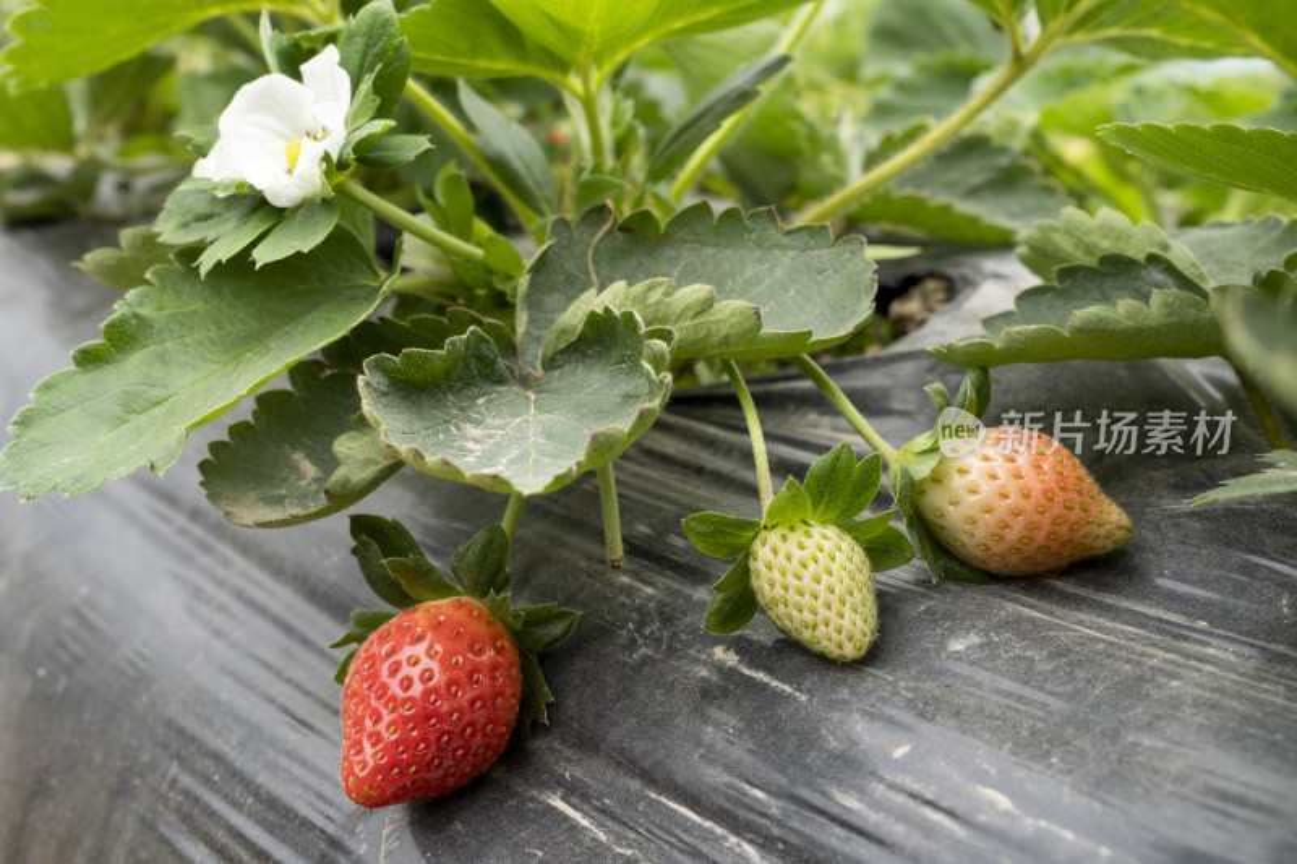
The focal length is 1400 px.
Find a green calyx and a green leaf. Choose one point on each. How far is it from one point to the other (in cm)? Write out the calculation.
Green calyx: pixel (466, 579), depth ≈ 23.4 cm
Green leaf: pixel (714, 256), depth ≈ 25.3 cm
Difference across the image ≈ 7.0 cm
Depth difference = 25.3 − 23.4 = 1.9 cm
Distance = √(difference across the image² + depth difference²) = √(7.0² + 1.9²) = 7.3 cm
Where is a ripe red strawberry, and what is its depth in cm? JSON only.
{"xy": [438, 665], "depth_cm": 22.1}
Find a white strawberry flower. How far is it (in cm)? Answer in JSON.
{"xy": [282, 132], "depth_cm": 24.0}
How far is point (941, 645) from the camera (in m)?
0.221
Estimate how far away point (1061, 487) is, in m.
0.226
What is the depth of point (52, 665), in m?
0.301
